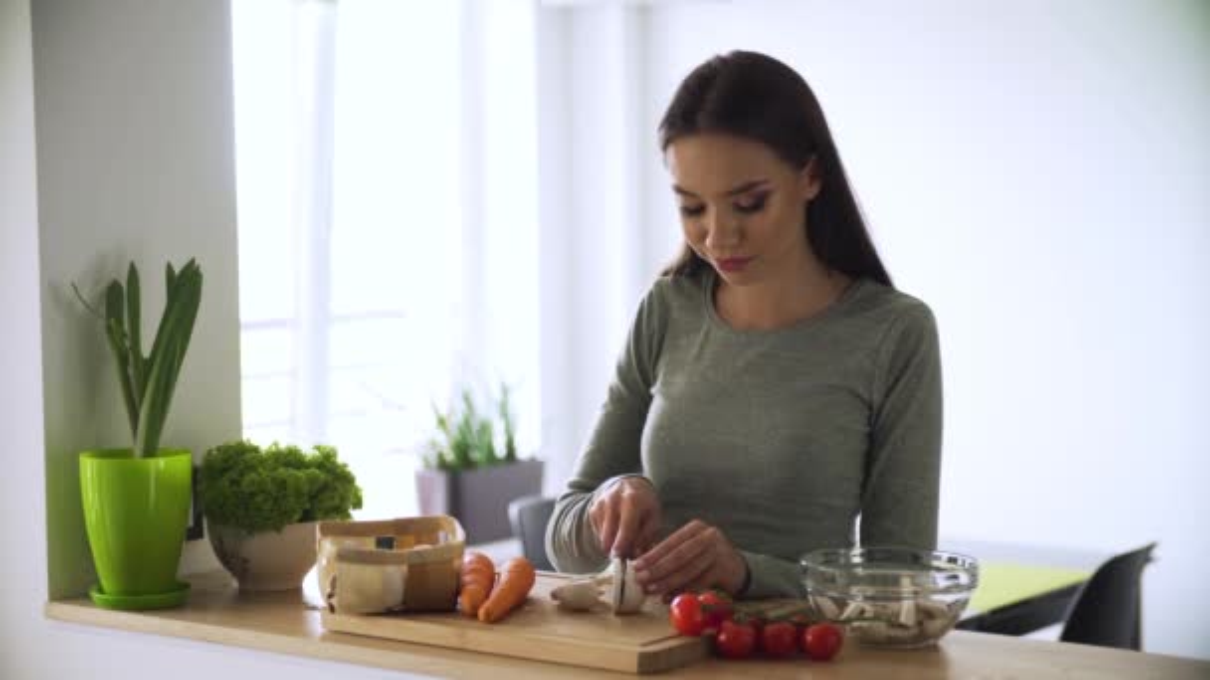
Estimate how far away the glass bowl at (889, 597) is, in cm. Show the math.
Edge pixels: (802, 579), (978, 579)
Real size ≈ 19.0 cm
Size in pixels = 978 - 802 = 176 px
Focal length ≈ 1660 px
Depth = focal length · real size / size in pixels = 1660 · 19.0 / 176 = 179.2 cm
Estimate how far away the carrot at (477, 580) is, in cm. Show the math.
Edge pixels: (483, 553), (465, 616)
Real size ≈ 7.6 cm
Size in pixels = √((483 - 465)² + (616 - 553)²) = 66 px
Depth = focal length · real size / size in pixels = 1660 · 7.6 / 66 = 191.2 cm
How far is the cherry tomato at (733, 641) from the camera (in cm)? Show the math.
Edge pixels: (714, 639), (757, 639)
Real size ≈ 4.5 cm
Size in pixels = 757 - 714 = 43 px
Depth = focal length · real size / size in pixels = 1660 · 4.5 / 43 = 173.7 cm
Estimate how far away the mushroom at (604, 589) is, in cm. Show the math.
Edge pixels: (550, 596), (645, 596)
Real size ≈ 10.8 cm
Size in pixels = 645 - 550 = 95 px
Depth = focal length · real size / size in pixels = 1660 · 10.8 / 95 = 188.7 cm
